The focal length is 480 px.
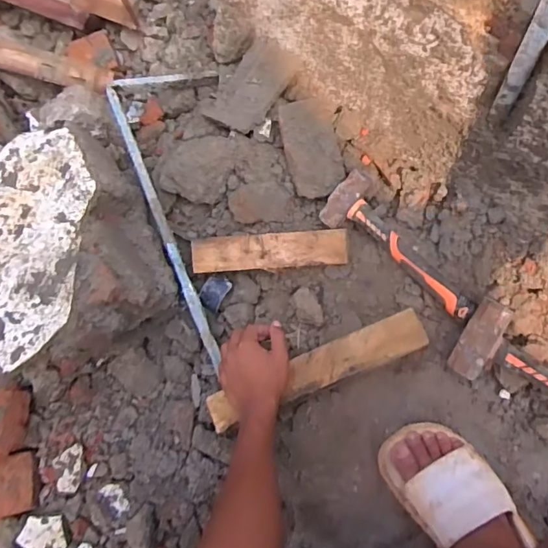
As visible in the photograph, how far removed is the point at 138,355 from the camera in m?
0.81

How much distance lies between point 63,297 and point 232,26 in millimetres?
557

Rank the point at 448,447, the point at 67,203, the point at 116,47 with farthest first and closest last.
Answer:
the point at 116,47
the point at 67,203
the point at 448,447

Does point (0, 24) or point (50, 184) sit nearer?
point (50, 184)

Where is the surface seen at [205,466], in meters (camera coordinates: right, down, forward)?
(-0.094, 0.269, 0.731)

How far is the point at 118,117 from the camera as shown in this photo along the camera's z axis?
82.7cm

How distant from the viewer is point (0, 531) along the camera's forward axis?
757 millimetres

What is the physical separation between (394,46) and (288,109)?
0.772 feet

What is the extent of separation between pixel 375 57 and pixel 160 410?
2.037ft

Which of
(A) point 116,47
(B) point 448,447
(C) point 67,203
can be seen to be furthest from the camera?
(A) point 116,47

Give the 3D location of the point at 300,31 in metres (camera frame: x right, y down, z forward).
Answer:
(0.043, -0.395, 0.734)

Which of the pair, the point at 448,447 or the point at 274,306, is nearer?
the point at 448,447

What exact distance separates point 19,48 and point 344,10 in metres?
0.67

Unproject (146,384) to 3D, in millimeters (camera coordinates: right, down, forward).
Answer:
(-197, 169, 800)

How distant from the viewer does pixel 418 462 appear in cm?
62.4

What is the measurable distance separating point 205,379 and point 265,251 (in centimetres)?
22.0

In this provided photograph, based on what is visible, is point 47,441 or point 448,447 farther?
point 47,441

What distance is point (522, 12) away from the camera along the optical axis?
421 mm

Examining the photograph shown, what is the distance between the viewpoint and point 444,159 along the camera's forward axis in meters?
0.69

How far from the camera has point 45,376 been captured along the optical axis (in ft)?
2.42

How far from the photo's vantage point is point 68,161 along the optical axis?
2.536ft

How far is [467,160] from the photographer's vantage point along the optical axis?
0.64 m

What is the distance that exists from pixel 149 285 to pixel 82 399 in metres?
0.22
